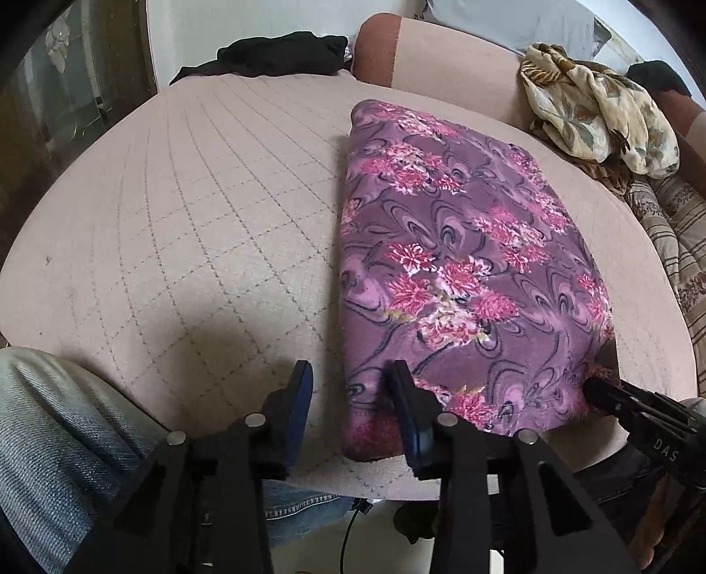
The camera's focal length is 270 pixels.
Q: What distance is the quilted pink cushion seen at (185, 230) from the camera at?
A: 6.7 inches
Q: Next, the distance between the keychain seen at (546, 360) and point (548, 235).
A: Not found
Q: Distance of point (273, 263) from the lens?
A: 6.4 inches
